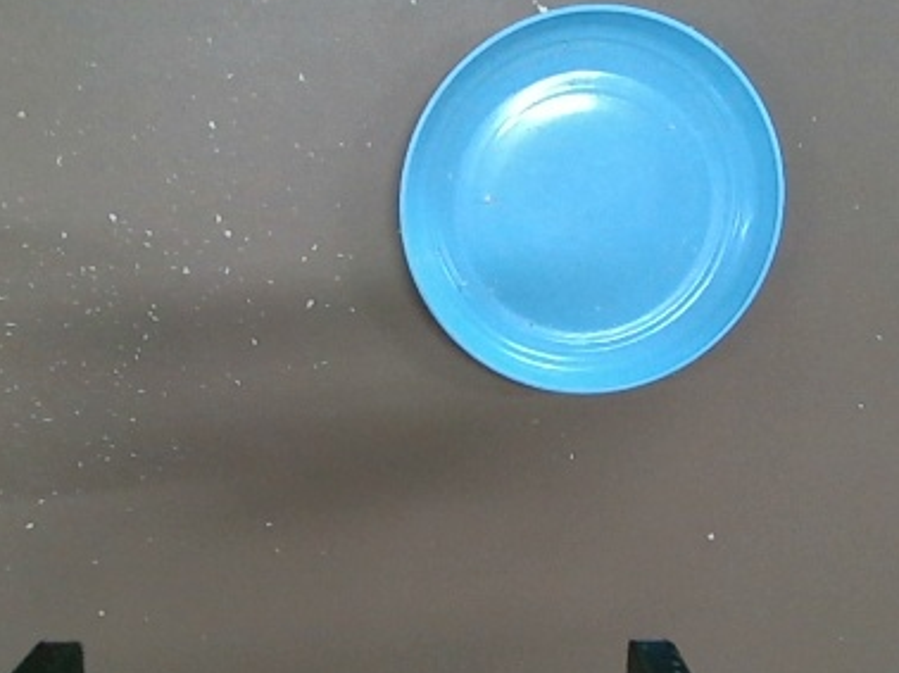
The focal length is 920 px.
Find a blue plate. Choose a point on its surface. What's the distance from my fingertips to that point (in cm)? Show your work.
Where the fingertips would meet: pixel (359, 662), depth: about 16.4 cm
Blue plate: pixel (591, 196), depth: about 48.8 cm
Ahead = object depth - fingertip depth = 48.8 - 16.4 = 32.4 cm
Right of the fingertips: about 10.2 cm
Down from the fingertips: about -12.5 cm
Straight-line distance = sqrt(ahead^2 + right^2 + down^2) = sqrt(32.4^2 + 10.2^2 + (-12.5)^2) = 36.2 cm
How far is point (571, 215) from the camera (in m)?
0.489
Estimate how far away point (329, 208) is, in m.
0.486
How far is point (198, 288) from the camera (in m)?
0.488
